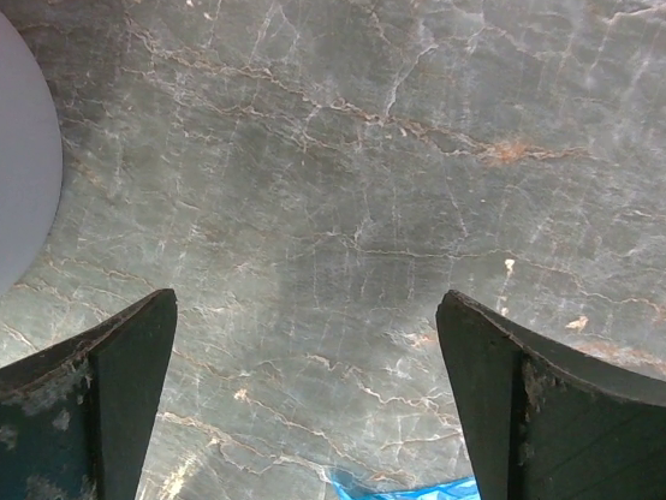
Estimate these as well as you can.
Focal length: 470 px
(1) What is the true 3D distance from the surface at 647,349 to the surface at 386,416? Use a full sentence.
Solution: Measured point to point, the surface at 647,349 and the surface at 386,416 are 13.9 cm apart.
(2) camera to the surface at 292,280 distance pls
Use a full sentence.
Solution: The depth of the surface at 292,280 is 24.5 cm.
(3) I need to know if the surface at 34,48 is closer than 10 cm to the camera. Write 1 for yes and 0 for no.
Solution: 0
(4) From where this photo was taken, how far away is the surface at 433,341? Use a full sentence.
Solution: The surface at 433,341 sits 25.0 cm from the camera.
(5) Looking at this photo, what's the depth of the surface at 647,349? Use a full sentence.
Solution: The scene depth at the surface at 647,349 is 24.9 cm.
